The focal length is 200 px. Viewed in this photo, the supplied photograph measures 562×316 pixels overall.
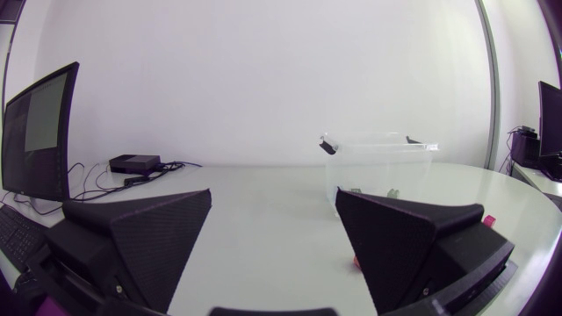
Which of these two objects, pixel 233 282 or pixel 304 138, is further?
pixel 304 138

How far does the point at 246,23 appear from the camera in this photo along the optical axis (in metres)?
0.707

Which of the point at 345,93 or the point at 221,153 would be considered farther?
the point at 221,153

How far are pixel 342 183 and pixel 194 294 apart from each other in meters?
0.345

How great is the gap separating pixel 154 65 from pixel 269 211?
0.791m

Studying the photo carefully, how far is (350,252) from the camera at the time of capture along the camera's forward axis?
29.9 centimetres

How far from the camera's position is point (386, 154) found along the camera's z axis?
13.90 inches

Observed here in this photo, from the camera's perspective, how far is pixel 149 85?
0.761 m

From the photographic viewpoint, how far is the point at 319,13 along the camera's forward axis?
0.691m

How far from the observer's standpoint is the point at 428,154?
35.7 centimetres

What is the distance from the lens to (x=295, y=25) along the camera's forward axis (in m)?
0.706

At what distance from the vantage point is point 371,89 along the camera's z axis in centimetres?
74.7

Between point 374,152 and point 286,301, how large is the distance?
301 mm

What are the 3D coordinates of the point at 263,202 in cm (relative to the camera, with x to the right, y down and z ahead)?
(-2.3, 15.7, 51.1)

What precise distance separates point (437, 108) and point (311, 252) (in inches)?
37.79

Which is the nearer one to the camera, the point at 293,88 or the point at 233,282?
the point at 233,282

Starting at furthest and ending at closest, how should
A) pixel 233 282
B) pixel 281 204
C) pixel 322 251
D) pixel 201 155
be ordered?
1. pixel 201 155
2. pixel 281 204
3. pixel 322 251
4. pixel 233 282

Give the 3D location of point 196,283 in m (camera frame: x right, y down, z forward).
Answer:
(-0.117, 0.214, 0.233)

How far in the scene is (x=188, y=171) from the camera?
74.5 centimetres

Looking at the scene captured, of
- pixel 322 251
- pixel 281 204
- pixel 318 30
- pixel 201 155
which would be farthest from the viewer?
pixel 201 155

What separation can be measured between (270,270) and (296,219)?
16.5 cm

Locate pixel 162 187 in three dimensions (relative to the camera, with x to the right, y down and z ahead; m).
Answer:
(-0.373, 0.149, 0.585)

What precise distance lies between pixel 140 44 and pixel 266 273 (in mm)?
1039
